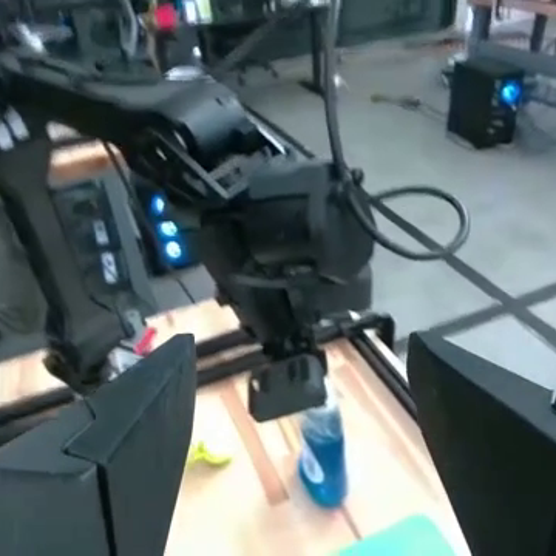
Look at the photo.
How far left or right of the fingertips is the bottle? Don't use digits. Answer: right by forty-three millimetres
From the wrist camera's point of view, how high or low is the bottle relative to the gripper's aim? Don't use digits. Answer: down by two hundred fifty-seven millimetres
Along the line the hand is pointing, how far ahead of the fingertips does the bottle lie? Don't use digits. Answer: three hundred eight millimetres
